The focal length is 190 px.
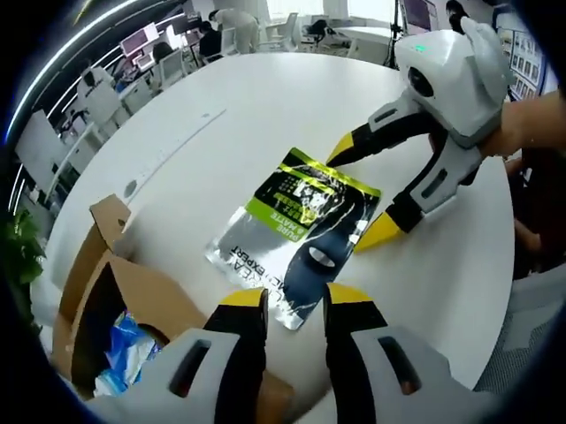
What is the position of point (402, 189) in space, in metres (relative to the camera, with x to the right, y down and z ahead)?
(0.128, -0.017, 0.185)

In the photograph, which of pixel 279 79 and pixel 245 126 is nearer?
pixel 245 126

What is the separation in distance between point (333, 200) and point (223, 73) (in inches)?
23.95

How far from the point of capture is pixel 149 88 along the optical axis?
1613 mm

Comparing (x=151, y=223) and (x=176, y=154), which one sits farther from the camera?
(x=176, y=154)

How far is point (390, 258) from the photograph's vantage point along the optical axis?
0.150m

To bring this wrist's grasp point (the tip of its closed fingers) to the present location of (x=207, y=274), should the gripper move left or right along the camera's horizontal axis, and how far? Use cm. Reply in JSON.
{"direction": "left", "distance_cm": 7.9}

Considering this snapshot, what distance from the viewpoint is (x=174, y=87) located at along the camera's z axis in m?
0.570

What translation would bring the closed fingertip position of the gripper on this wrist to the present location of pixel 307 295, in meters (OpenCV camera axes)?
(0.017, 0.026, 0.019)

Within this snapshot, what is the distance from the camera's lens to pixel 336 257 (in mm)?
158

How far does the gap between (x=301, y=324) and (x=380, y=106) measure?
13.72 inches

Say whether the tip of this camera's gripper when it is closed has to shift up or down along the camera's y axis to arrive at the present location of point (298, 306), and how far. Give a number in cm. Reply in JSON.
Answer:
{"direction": "down", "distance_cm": 3.4}

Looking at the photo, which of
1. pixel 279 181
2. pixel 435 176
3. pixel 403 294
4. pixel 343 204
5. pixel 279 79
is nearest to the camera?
pixel 435 176

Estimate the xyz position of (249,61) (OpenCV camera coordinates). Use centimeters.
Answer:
(-15.4, -54.1, 54.4)

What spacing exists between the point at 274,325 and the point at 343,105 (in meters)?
0.329

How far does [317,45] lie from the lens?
2.840 m

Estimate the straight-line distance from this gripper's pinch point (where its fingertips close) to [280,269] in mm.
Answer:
34

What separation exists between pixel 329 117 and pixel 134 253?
34.8 centimetres

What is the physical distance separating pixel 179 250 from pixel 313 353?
172 mm

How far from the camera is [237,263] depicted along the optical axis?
0.540ft

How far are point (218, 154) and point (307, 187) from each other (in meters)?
0.144

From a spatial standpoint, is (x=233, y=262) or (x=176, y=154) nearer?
(x=233, y=262)

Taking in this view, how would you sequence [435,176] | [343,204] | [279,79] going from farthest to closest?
1. [279,79]
2. [343,204]
3. [435,176]

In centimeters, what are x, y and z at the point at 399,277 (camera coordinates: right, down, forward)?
(9.8, 6.7, 13.9)

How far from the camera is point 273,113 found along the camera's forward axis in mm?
290

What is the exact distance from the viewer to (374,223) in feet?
0.459

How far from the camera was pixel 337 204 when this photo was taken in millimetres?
184
